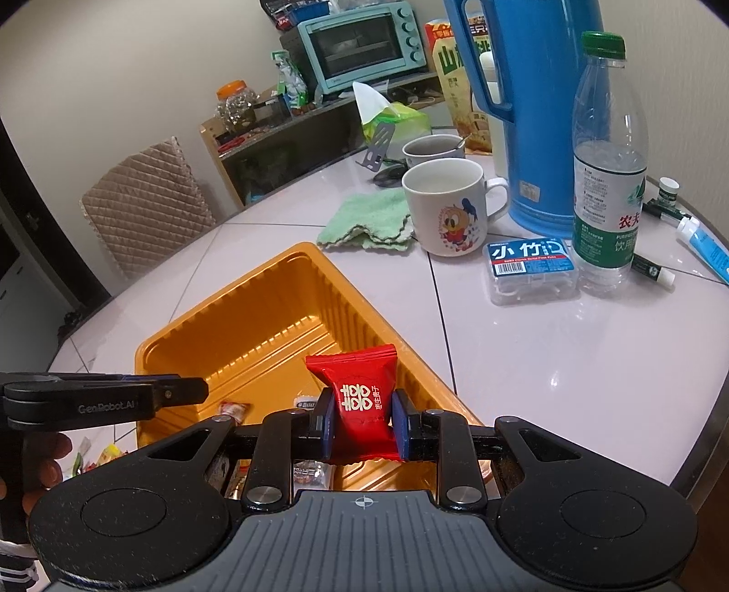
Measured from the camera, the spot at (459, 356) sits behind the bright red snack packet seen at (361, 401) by 0.14 m.
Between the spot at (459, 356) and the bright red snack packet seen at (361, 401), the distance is 0.16 m.
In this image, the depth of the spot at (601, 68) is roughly 0.14 m.
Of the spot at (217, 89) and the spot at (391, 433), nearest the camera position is the spot at (391, 433).
